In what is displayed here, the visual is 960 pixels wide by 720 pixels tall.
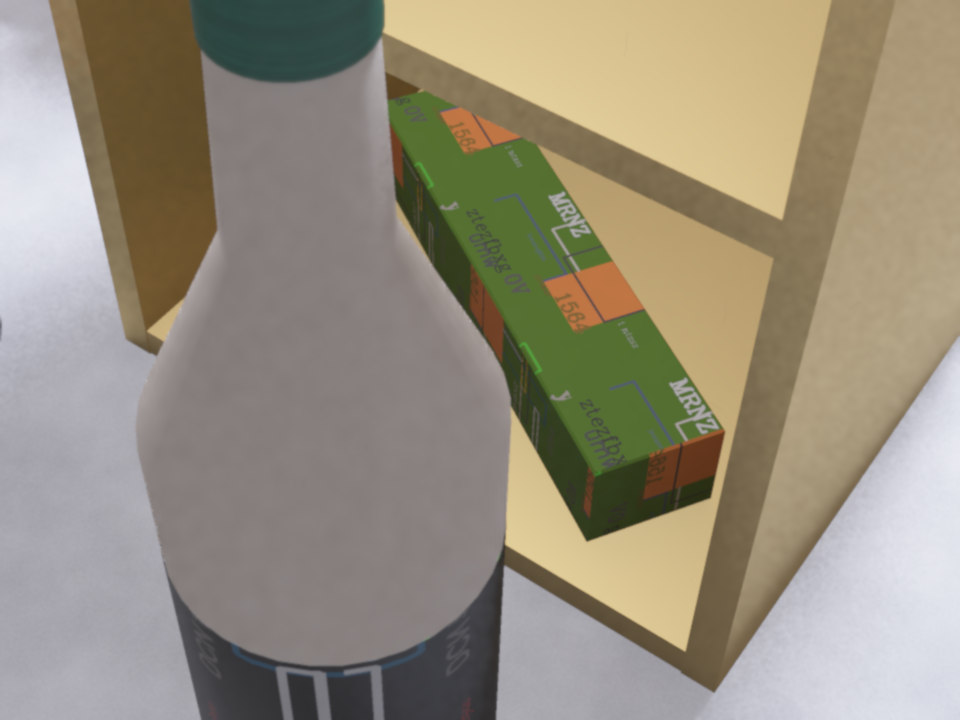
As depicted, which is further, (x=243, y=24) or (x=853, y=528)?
(x=853, y=528)

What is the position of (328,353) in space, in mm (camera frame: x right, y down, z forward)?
(-27, -1, 283)

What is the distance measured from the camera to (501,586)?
36.6 centimetres

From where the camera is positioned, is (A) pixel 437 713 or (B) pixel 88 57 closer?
(A) pixel 437 713

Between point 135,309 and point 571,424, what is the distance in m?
0.167

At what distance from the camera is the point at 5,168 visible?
642 millimetres

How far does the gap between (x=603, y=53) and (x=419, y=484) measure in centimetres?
13.5

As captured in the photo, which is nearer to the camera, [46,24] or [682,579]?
[682,579]

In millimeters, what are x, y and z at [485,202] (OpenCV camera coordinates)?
(2, -55, 563)

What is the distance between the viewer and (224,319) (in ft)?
0.940

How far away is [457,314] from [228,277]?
0.049 m

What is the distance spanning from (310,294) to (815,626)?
287 mm

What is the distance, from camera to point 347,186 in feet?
0.863

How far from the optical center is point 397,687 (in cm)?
34.3

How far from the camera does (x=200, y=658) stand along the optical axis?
354 millimetres

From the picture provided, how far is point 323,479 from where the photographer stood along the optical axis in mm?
294

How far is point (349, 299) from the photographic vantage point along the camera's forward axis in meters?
0.281
